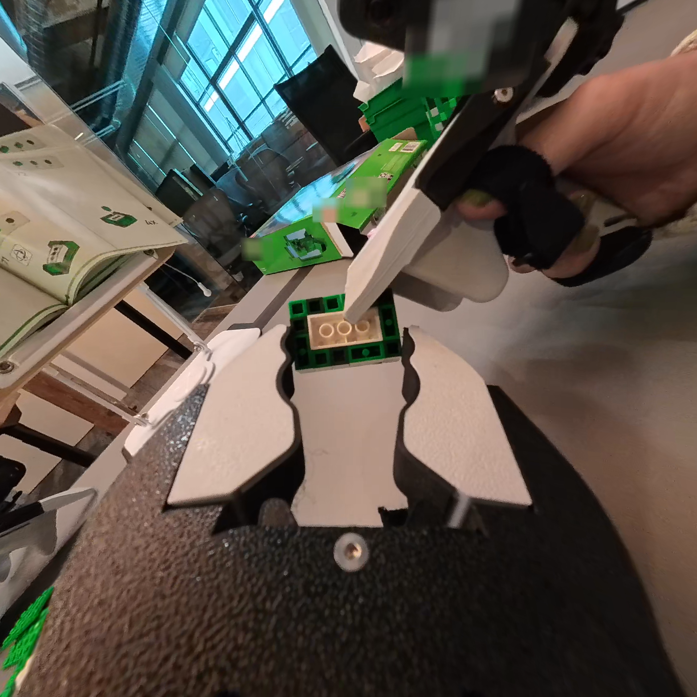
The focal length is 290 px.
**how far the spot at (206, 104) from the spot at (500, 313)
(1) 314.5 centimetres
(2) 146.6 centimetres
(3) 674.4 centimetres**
3

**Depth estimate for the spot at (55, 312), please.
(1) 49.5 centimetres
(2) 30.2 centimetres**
2

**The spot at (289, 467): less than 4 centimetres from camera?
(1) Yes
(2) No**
2

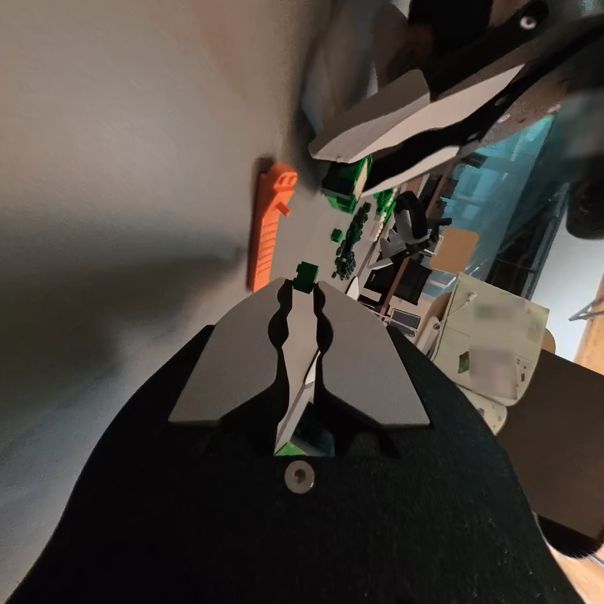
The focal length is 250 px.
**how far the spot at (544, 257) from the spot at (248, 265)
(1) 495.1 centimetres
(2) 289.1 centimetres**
1

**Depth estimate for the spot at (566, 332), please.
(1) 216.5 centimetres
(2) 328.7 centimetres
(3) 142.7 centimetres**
2

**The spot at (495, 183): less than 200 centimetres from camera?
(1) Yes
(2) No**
2

